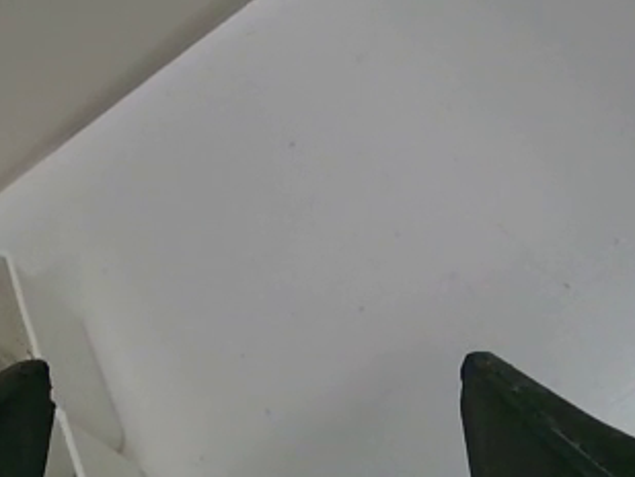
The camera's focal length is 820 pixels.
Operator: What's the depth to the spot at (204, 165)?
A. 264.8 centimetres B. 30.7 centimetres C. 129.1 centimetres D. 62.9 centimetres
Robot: D
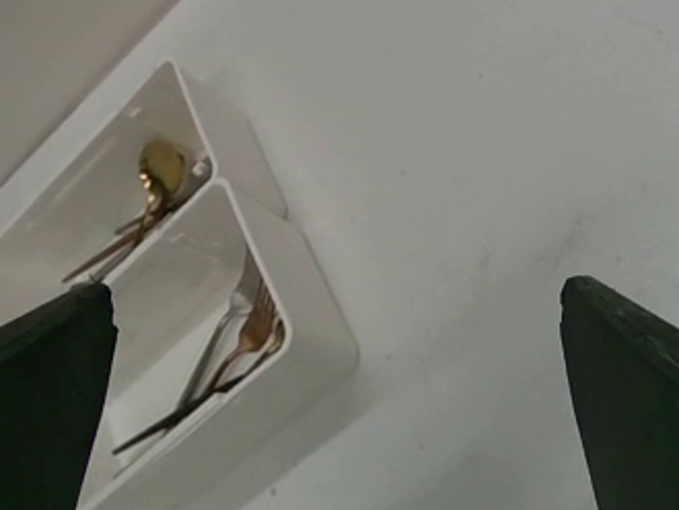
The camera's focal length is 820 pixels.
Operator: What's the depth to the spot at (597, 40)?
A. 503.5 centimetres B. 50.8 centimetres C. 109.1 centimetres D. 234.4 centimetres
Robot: B
